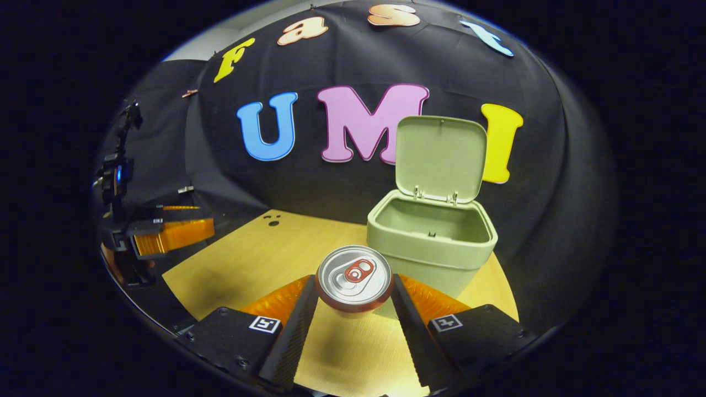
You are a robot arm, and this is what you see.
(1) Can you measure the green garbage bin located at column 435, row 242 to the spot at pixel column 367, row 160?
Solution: 43.8 centimeters
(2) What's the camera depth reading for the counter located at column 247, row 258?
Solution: 52.2 centimeters
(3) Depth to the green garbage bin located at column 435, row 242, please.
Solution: 20.4 centimeters
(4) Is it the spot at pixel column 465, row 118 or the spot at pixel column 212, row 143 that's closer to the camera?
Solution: the spot at pixel column 465, row 118
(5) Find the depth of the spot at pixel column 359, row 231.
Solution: 71.8 centimeters
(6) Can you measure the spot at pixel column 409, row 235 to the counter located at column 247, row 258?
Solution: 57.4 centimeters
